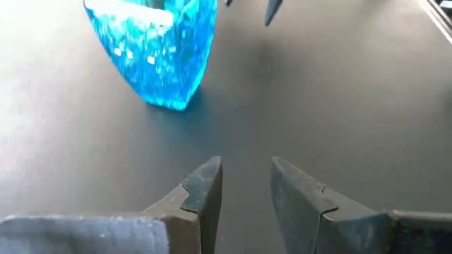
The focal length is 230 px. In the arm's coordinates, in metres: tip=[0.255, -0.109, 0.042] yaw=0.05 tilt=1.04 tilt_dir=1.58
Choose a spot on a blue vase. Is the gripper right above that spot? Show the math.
Blue vase: pixel (159, 52)
Where the gripper would land: (237, 211)
Error right in the picture ≈ -0.056 m
Error up in the picture ≈ 0.078 m
Picture right, in the arm's axes = (cos(yaw), sin(yaw)) = (cos(0.05), sin(0.05)) = (0.999, 0.050)
Picture up, in the arm's axes = (-sin(yaw), cos(yaw)) = (-0.050, 0.999)
Move = error right × picture right + error up × picture up = -0.056 × (0.999, 0.050) + 0.078 × (-0.050, 0.999) = (-0.060, 0.075) m
Goal = tip + move = (0.255, -0.109) + (-0.060, 0.075) = (0.195, -0.034) m
Distance to move = √((-0.060)² + 0.075²) = 0.096 m
Lined up (within 0.02 m)? 0.096 ≥ 0.02, so no
